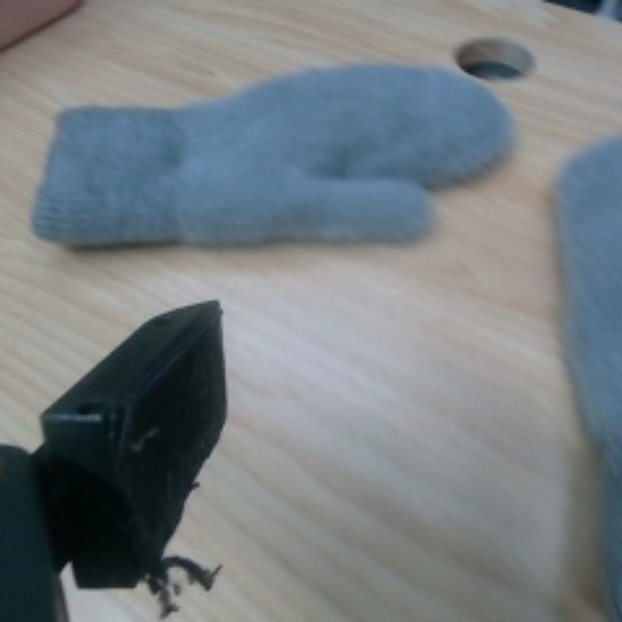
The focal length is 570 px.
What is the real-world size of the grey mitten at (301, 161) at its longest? about 0.214 m
